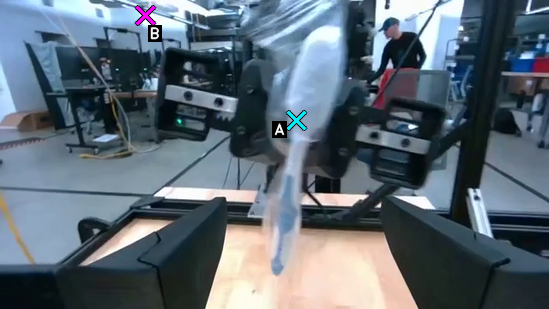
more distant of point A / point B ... Point B.
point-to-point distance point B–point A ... 6.1 metres.
